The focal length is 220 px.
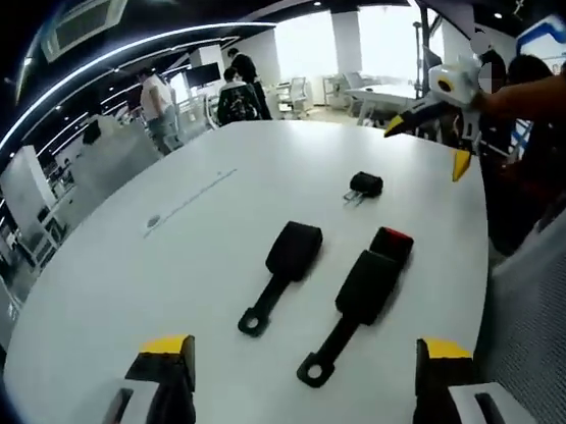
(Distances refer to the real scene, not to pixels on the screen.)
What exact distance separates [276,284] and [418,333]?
171 millimetres

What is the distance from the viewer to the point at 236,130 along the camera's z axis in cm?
88.2

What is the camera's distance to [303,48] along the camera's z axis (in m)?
3.541

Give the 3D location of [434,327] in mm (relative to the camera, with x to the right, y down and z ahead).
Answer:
(159, 119, 162)

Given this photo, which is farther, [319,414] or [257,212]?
[257,212]

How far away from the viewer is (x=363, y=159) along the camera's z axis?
47.1cm

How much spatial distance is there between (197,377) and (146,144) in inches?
41.20

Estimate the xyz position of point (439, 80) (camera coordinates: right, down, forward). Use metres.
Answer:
(0.225, -0.211, 0.219)

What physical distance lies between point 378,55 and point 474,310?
14.112 feet

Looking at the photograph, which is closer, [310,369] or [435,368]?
[435,368]

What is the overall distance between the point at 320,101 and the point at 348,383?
4.703 m

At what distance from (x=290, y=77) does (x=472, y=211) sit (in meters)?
4.823

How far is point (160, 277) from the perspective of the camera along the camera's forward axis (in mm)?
294

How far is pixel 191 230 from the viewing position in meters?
0.371

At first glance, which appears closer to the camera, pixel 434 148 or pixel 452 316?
pixel 452 316

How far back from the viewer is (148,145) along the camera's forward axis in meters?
0.881

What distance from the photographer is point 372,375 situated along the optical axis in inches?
5.71

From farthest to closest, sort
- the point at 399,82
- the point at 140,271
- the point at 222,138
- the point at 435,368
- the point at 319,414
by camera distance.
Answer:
the point at 399,82, the point at 222,138, the point at 140,271, the point at 319,414, the point at 435,368

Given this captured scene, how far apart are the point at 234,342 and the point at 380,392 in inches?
6.29

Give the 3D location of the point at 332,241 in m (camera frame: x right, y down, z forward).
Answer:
(0.069, 0.040, 0.291)

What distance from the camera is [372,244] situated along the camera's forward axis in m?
0.251

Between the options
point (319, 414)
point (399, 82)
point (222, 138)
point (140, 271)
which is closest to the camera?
point (319, 414)

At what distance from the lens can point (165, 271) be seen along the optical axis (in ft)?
0.992
